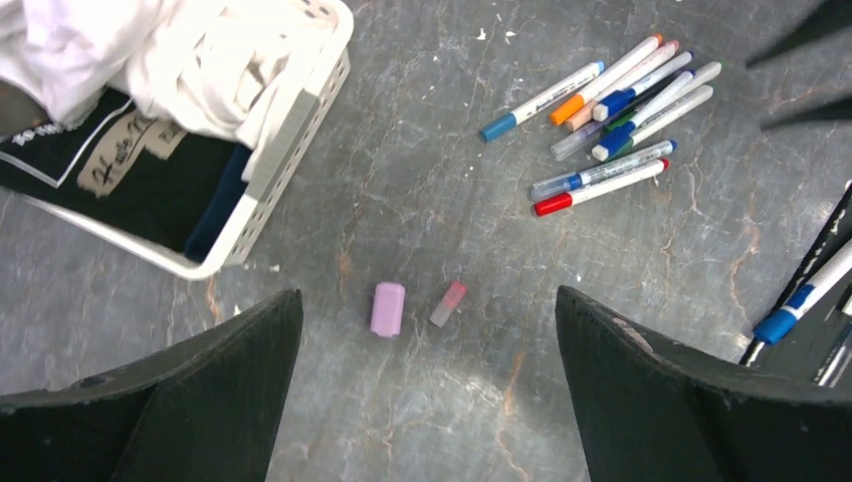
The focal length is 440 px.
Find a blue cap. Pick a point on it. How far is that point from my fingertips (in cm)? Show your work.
Where the fingertips would meet: pixel (427, 296), depth ≈ 14.9 cm
Blue cap: pixel (504, 125), depth ≈ 36.6 cm
Forward = object depth − fingertip depth = 36.6 − 14.9 = 21.7 cm
Right of the fingertips ≈ 6.3 cm
Down from the fingertips ≈ -11.8 cm
Distance = √(forward² + right² + down²) = √(21.7² + 6.3² + (-11.8)²) = 25.5 cm
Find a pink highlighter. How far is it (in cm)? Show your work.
Location: (386, 321)
Edges: (383, 336), (391, 282)
Size in pixels = √((391 − 383)² + (336 − 282)²) = 55 px
Actual size ≈ 4.4 cm
Distance from the camera = focal length × actual size / size in pixels = 440 × 4.4 / 55 = 35.2 cm
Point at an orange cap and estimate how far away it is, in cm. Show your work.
Location: (572, 105)
Edges: (552, 122), (582, 97)
Size in pixels = √((582 − 552)² + (122 − 97)²) = 39 px
Actual size ≈ 3.4 cm
Distance from the camera = focal length × actual size / size in pixels = 440 × 3.4 / 39 = 38.4 cm
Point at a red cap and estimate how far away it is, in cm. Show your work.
Location: (560, 201)
Edges: (535, 210), (571, 198)
Size in pixels = √((571 − 535)² + (210 − 198)²) = 38 px
Actual size ≈ 3.2 cm
Distance from the camera = focal length × actual size / size in pixels = 440 × 3.2 / 38 = 37.1 cm
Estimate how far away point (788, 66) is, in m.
0.392
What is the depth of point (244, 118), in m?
0.284
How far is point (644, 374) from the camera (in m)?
0.086
